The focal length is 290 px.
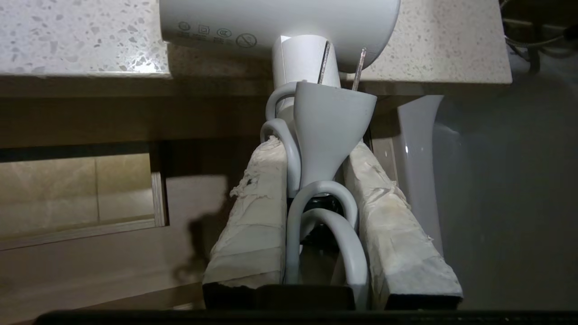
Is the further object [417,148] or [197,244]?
[197,244]

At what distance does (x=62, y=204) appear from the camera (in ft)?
1.766

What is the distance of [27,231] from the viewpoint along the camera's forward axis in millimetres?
514

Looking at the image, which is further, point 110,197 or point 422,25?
point 110,197

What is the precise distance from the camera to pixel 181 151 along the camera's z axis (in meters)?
0.626

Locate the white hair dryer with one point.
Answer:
(280, 20)

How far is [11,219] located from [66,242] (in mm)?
94

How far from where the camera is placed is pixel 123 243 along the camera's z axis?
567 mm

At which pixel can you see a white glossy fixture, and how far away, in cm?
(419, 149), 45.2 cm

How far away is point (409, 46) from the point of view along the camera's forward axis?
0.193 m

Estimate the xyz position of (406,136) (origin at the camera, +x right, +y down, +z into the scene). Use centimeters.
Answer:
(17.7, -3.9, 44.8)

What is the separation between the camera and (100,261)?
1.801 feet

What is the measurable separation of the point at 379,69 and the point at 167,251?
57.1cm

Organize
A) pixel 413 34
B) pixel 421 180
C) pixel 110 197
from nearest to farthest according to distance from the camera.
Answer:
pixel 413 34 < pixel 421 180 < pixel 110 197

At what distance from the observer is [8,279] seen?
19.51 inches

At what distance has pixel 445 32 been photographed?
20.6 cm

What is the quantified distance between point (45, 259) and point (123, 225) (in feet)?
0.442

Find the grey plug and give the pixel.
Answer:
(332, 131)

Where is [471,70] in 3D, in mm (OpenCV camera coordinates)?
(132, -66, 212)

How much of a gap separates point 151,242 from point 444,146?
1.913 feet
